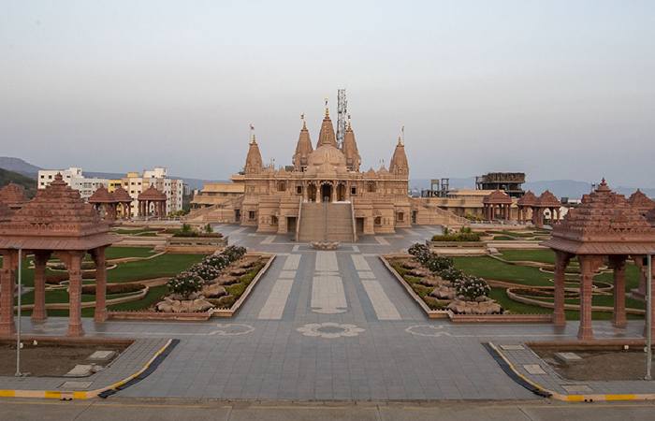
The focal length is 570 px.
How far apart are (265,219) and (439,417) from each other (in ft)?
171

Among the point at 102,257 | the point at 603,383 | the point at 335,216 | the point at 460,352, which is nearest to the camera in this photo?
the point at 603,383

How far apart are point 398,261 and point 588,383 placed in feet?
78.1

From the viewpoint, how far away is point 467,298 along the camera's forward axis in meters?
23.7

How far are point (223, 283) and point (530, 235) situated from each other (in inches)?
1624

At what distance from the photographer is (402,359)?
17.4 metres

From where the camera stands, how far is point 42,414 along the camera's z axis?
13.1m

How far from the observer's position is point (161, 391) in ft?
48.0

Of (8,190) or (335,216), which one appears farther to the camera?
(335,216)

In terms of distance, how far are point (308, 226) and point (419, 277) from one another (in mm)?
26168

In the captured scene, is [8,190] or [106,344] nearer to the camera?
[106,344]

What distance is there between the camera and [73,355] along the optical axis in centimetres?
1767

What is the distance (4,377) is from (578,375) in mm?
15874

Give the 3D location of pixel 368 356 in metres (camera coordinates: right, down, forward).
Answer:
(1.27, 4.57, 17.66)

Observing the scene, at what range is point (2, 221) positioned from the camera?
76.2 ft

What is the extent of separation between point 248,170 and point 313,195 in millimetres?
10386

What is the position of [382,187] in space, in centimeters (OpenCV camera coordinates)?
(747, -313, 7719)

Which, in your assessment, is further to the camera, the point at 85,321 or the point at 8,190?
the point at 8,190

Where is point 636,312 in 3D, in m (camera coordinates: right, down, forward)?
(13.01, 4.27, 23.78)

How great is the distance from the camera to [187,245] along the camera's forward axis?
4666 cm

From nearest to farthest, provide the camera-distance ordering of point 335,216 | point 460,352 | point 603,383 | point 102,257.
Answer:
1. point 603,383
2. point 460,352
3. point 102,257
4. point 335,216

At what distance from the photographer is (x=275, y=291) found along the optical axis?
1133 inches

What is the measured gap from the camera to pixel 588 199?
20.0 meters
